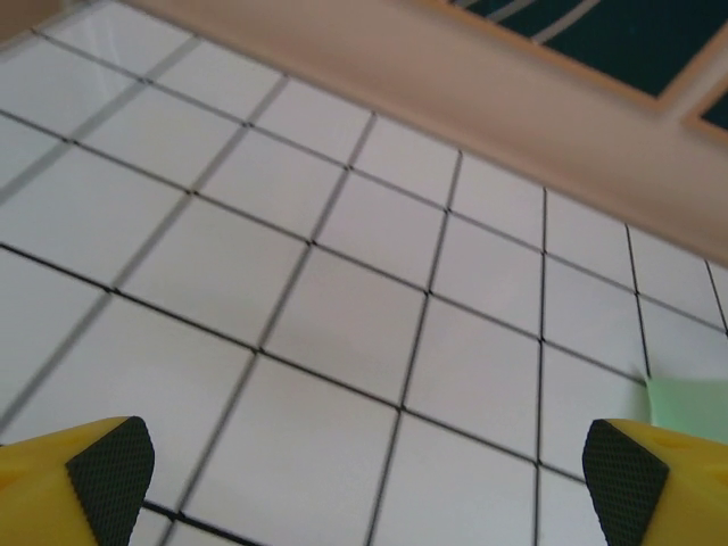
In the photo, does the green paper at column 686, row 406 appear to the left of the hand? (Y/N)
N
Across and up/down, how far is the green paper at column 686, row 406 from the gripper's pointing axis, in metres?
0.258 m to the right / 0.180 m down
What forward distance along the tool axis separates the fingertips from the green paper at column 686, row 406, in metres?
0.206 m
